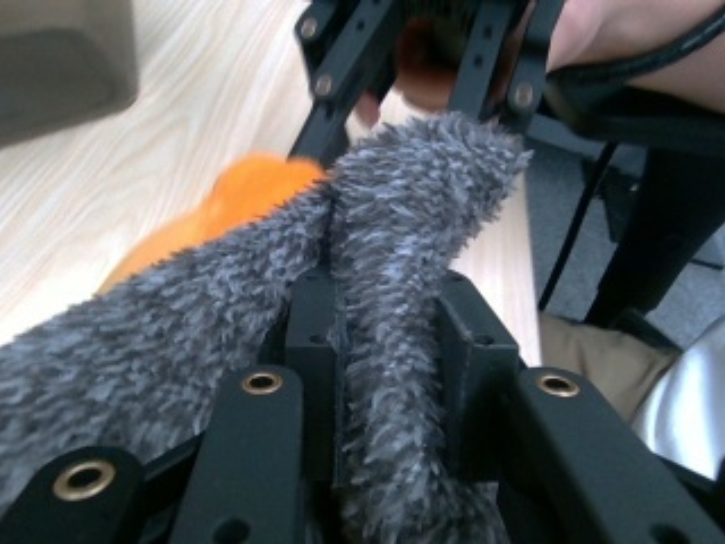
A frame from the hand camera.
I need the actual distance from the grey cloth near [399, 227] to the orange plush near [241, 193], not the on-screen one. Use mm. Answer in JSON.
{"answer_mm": 47}
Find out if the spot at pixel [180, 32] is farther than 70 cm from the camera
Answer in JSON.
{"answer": false}
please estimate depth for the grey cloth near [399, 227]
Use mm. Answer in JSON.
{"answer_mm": 98}
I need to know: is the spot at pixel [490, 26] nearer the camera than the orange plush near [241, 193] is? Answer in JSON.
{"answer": false}
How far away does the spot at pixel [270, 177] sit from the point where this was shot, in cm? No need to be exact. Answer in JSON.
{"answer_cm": 13}
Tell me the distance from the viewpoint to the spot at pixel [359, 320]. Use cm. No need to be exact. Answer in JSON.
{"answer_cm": 9}
